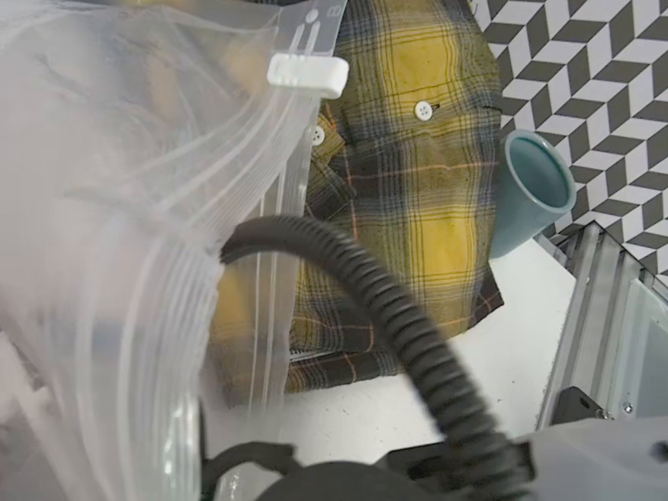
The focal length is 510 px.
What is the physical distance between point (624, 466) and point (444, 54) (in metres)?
0.295

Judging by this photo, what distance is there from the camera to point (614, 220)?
24.20 inches

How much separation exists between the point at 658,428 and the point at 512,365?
1.053ft

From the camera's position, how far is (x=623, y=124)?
56.1 cm

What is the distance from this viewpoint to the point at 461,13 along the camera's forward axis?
15.76 inches

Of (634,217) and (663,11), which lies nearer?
(663,11)

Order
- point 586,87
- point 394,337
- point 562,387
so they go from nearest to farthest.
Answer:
point 394,337, point 562,387, point 586,87

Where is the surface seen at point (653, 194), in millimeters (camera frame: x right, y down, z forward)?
(292, -42, 590)

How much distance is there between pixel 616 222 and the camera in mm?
614

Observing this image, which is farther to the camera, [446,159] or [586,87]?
[586,87]

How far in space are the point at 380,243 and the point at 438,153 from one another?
0.224 ft

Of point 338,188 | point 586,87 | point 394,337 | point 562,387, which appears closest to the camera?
point 394,337

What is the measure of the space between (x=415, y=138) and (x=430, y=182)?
29mm

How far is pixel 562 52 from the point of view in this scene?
539 mm

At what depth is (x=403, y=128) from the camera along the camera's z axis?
0.368 meters

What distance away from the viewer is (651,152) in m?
0.569

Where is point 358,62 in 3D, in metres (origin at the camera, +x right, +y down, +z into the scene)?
(0.010, -0.110, 0.363)

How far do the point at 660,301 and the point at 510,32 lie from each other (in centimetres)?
28.4

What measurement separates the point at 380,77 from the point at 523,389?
0.252 m

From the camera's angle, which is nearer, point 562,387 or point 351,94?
point 351,94

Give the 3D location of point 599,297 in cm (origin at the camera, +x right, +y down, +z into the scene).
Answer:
(23.5, 4.7, 54.7)

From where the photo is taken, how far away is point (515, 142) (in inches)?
18.46

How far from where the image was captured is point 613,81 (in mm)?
544
